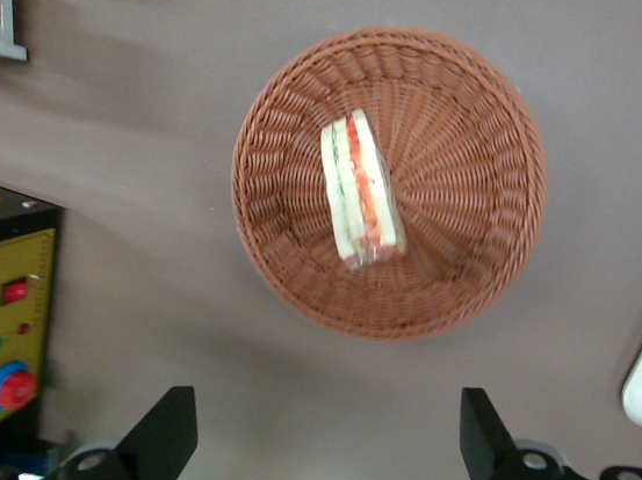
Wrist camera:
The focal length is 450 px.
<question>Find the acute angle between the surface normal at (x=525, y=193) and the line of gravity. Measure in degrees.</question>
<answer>64</answer>
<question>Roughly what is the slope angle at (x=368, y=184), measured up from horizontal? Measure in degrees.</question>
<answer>42</answer>
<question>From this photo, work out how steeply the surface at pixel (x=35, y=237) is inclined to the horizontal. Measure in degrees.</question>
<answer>88</answer>
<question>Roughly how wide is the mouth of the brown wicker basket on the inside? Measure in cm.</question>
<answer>27.6</answer>
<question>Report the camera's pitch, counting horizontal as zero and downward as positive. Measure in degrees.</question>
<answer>72</answer>
